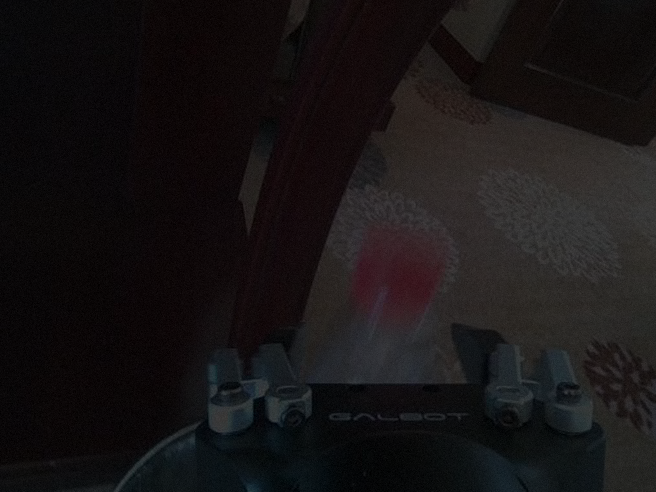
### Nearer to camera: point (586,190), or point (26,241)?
point (26,241)

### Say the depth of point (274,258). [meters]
0.489

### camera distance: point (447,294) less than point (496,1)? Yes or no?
yes

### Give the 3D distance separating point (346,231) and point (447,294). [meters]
0.244

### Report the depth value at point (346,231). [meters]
1.060

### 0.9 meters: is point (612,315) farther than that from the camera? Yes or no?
yes

